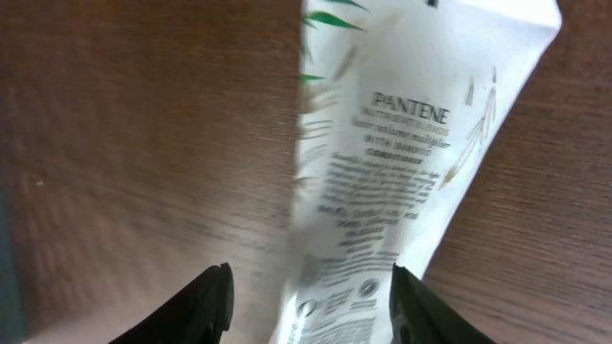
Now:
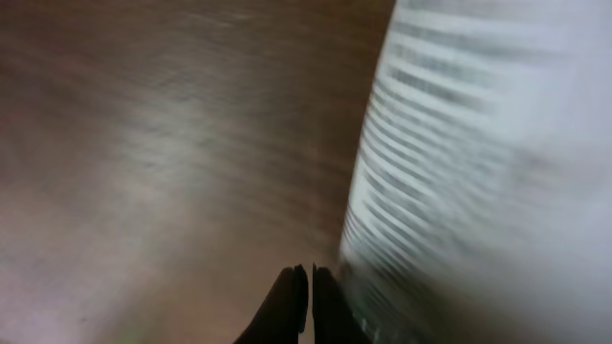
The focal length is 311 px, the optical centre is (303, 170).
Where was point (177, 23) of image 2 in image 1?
[278, 180]
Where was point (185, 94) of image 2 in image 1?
[284, 223]
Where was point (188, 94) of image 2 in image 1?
[287, 223]
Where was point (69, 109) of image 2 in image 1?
[200, 239]
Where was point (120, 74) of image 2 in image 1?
[239, 213]
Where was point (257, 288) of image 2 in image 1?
out of view
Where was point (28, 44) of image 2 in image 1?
[178, 199]
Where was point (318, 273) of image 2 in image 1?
on the gripper
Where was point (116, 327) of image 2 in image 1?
out of view
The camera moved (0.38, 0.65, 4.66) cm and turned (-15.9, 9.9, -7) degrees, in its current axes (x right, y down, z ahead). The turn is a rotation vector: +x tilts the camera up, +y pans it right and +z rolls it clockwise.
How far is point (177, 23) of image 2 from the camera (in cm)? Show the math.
In image 1: (278, 180)
Lens distortion: small
Corrected for the turn = (278, 180) rotated by (15.9, -9.9, 7) degrees = (225, 84)
Disparity in y = 84 - 23 = 61 px
Pixels from centre = 84 - 170 = -86 px
Depth = (focal length × move down - pixels from centre × move ahead) / disparity = (311 × 0.65 - (-86) × 4.66) / 61 = (202.15 - (-400.76)) / 61 = 602.91 / 61 = 9.9 cm
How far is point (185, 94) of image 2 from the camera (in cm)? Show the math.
In image 1: (284, 223)
Lens distortion: small
Corrected for the turn = (284, 223) rotated by (15.9, -9.9, 7) degrees = (228, 130)
Disparity in x = 228 - 185 = 43 px
Pixels from centre = 228 - 303 = -75 px
Depth = (focal length × move right - pixels from centre × move ahead) / disparity = (311 × 0.38 - (-75) × 4.66) / 43 = (118.18 - (-349.5)) / 43 = 467.68 / 43 = 10.9 cm
